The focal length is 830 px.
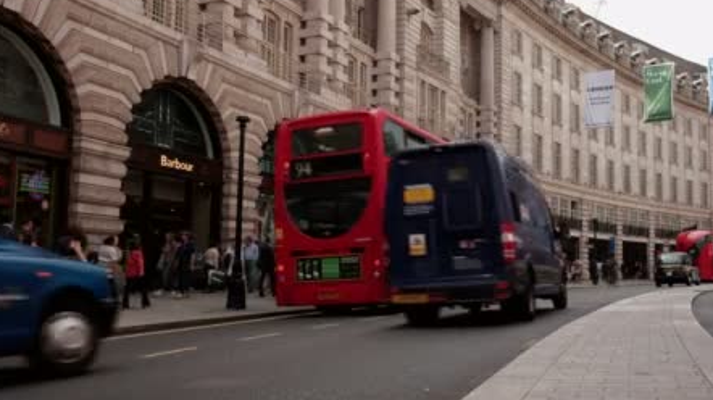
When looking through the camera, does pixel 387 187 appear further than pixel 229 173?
No

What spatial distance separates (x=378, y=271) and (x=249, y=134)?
11.5 meters

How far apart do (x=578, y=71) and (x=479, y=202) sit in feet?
165

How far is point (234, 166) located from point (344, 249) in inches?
406

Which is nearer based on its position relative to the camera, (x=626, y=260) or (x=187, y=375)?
(x=187, y=375)

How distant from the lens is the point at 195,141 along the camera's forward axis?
24629 millimetres

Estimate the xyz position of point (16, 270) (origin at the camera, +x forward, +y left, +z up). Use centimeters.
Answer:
(695, 283, -58)

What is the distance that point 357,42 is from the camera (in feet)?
112

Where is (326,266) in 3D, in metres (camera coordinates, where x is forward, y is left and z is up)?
(15.87, 0.57, -1.29)

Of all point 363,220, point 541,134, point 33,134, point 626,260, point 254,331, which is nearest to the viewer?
point 254,331

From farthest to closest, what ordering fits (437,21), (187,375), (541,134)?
1. (541,134)
2. (437,21)
3. (187,375)

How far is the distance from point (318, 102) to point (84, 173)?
37.3 feet

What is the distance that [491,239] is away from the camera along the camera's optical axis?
522 inches

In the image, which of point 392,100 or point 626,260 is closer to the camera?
point 392,100

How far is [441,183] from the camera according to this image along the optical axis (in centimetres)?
1358

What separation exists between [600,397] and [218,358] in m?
4.58

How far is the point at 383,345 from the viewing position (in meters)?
10.1

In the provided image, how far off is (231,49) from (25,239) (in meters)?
11.5

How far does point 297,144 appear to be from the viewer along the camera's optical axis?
1630cm

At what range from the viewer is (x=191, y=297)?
2181 cm

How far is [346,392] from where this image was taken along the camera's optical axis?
250 inches

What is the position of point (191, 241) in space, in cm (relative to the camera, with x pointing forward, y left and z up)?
(2262, 450, -112)

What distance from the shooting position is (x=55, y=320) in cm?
741
